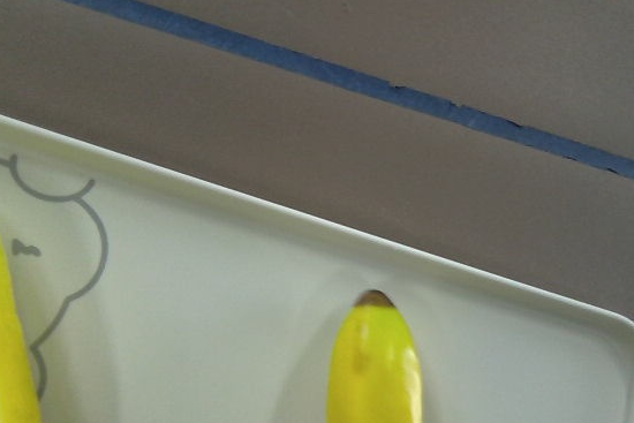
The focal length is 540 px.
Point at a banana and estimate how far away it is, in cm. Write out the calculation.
Location: (375, 383)
Opposite edges: (329, 391), (421, 391)
Size in pixels = 421 - 329 = 92 px
Real size: about 3.4 cm
Depth = focal length * real size / size in pixels = 540 * 3.4 / 92 = 20.0 cm
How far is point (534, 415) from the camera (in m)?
0.241
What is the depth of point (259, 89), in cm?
23.3
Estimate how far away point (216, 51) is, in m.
0.231
